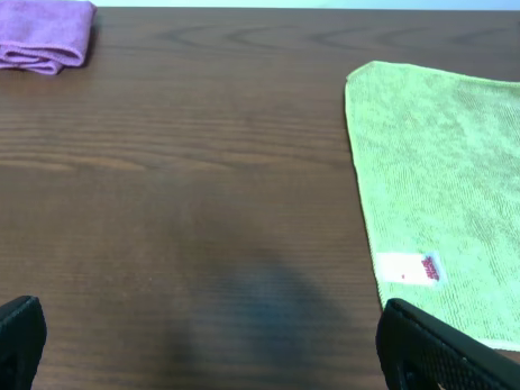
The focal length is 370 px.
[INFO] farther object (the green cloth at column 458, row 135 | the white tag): the green cloth
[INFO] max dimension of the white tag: 48 mm
